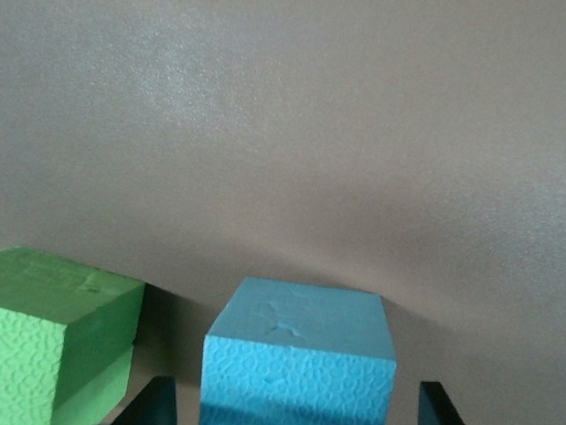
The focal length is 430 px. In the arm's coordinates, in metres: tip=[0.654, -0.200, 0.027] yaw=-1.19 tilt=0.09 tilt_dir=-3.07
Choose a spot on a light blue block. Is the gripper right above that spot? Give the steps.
Light blue block: at (295, 403)
Where the gripper would land: (297, 403)
Error right in the image ≈ 0.003 m
Error up in the image ≈ 0.017 m
Image right, in the arm's axes = (cos(yaw), sin(yaw)) = (cos(-1.19), sin(-1.19)) = (0.372, -0.928)
Image up, in the arm's axes = (-sin(yaw), cos(yaw)) = (0.928, 0.372)
Move = error right · image right + error up · image up = 0.003 · (0.372, -0.928) + 0.017 · (0.928, 0.372) = (0.017, 0.004) m
Goal = tip + move = (0.654, -0.200) + (0.017, 0.004) = (0.671, -0.196) m
Length of the move = √(0.017² + 0.004²) = 0.017 m
Lined up (within 0.02 m)? 0.017 < 0.02, so yes
